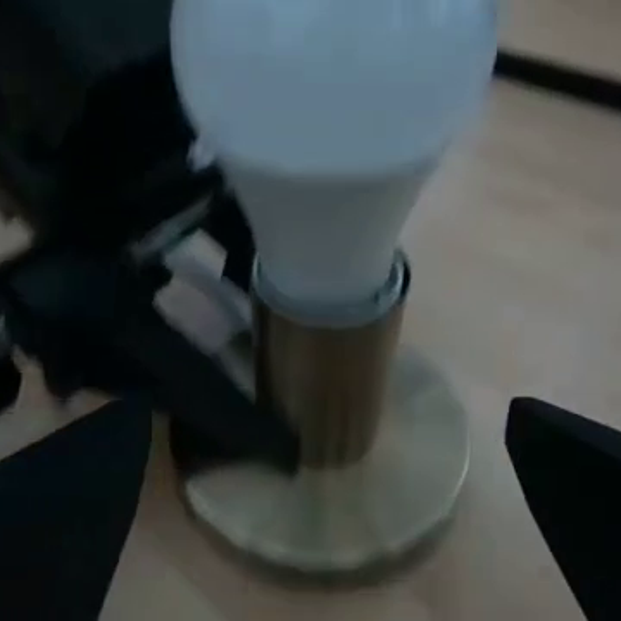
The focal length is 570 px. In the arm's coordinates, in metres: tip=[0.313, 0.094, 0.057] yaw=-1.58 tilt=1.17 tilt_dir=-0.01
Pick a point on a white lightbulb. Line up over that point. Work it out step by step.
White lightbulb: at (328, 121)
Going straight down, the gripper lands at: (318, 577)
Error right in the picture ≈ -0.001 m
Error up in the picture ≈ 0.029 m
Picture right, in the arm's axes = (cos(yaw), sin(yaw)) = (cos(-1.58), sin(-1.58)) = (-0.009, -1.000)
Picture up, in the arm's axes = (-sin(yaw), cos(yaw)) = (1.000, -0.009)
Move = error right × picture right + error up × picture up = -0.001 × (-0.009, -1.000) + 0.029 × (1.000, -0.009) = (0.029, 0.001) m
Target = tip + move = (0.313, 0.094) + (0.029, 0.001) = (0.342, 0.095) m
Distance to move = √(0.029² + 0.001²) = 0.029 m
Lined up already (within 0.02 m)? 0.029 ≥ 0.02, so no
